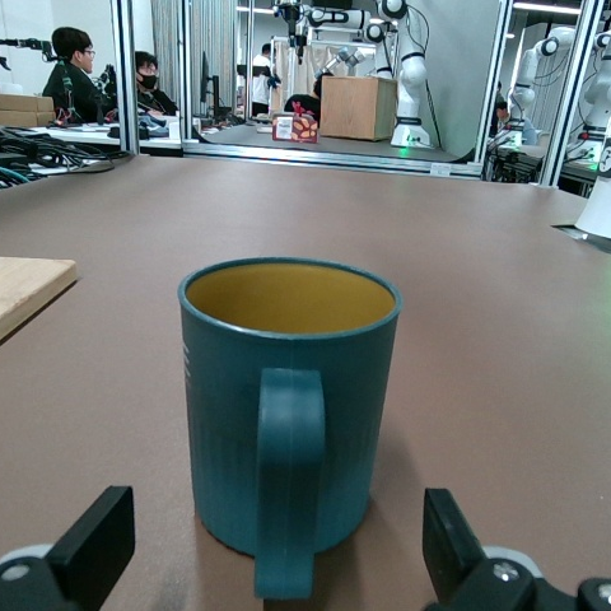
With x right, y down, z forward as the camera axes, give the position of the dark teal cup relative to the gripper's fingertips in cm.
Answer:
(0.4, -5.5, -1.9)
